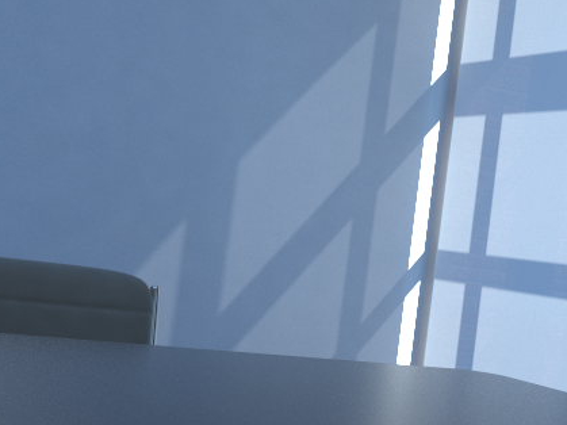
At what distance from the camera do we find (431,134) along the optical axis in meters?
5.62

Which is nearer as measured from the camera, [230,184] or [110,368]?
[110,368]

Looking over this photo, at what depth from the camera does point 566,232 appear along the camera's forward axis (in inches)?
186

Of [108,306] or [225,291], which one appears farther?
[225,291]

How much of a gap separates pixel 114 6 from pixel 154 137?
22.2 inches

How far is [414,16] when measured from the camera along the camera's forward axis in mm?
5556

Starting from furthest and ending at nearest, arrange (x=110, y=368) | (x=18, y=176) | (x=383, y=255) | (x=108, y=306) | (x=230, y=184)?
(x=383, y=255), (x=230, y=184), (x=18, y=176), (x=108, y=306), (x=110, y=368)

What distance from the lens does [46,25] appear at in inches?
189

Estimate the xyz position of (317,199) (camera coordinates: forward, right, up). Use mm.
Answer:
(5365, 152, 58)

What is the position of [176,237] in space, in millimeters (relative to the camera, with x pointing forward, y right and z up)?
(5077, -450, -105)

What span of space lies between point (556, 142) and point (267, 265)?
136cm

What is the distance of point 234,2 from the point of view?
5154 mm

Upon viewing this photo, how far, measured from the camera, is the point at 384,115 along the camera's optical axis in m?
5.51

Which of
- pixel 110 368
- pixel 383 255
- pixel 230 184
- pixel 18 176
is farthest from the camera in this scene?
pixel 383 255

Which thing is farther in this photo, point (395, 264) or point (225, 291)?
point (395, 264)

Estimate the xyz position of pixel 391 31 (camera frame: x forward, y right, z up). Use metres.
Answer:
(5.50, 0.50, 0.83)

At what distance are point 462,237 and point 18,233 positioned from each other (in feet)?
6.38

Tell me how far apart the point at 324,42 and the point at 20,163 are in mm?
1464

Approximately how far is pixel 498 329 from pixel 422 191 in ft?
2.79

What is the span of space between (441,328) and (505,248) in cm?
56

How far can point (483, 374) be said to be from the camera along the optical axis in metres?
2.39

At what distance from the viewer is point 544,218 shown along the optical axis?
4.86 m

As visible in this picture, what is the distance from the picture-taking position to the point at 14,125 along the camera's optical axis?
15.6 ft
